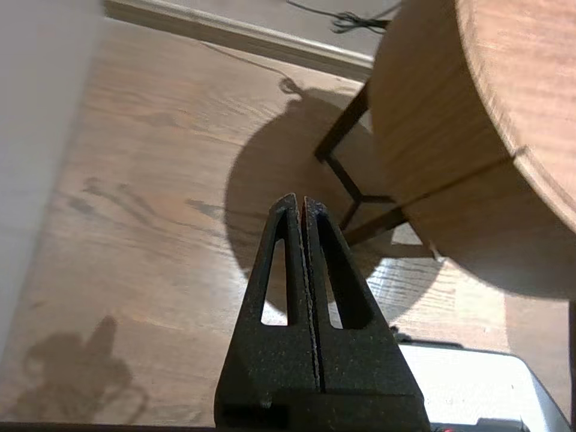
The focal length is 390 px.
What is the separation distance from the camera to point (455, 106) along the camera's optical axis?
0.296 metres

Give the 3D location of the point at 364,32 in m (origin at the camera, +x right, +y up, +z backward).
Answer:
(0.170, 0.412, -0.888)

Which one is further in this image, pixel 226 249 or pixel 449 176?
pixel 226 249

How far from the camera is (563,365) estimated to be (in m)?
0.934

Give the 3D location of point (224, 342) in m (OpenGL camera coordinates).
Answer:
(-0.131, -0.258, -0.789)

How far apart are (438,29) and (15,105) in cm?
60.0

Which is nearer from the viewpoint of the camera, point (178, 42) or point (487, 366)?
point (487, 366)

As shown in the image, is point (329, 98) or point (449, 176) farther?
point (329, 98)

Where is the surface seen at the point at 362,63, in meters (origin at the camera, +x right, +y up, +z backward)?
(0.182, 0.376, -0.980)

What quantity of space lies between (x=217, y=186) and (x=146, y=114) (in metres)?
0.240

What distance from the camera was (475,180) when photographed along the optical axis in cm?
31.0

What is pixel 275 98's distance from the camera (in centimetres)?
97.7

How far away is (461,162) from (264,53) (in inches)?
31.16

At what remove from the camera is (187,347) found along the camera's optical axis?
31.04 inches

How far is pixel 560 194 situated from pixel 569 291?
0.381 feet

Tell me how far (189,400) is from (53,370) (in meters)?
0.275

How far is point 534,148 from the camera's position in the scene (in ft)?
0.911

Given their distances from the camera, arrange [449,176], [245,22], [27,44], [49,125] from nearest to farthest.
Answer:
[449,176]
[27,44]
[49,125]
[245,22]

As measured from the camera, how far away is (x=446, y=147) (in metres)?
0.322

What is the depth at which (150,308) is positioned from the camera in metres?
0.800

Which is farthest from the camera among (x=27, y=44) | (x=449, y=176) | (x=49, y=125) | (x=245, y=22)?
(x=245, y=22)

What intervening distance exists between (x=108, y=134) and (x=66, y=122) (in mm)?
87

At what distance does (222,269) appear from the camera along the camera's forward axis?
33.05 inches
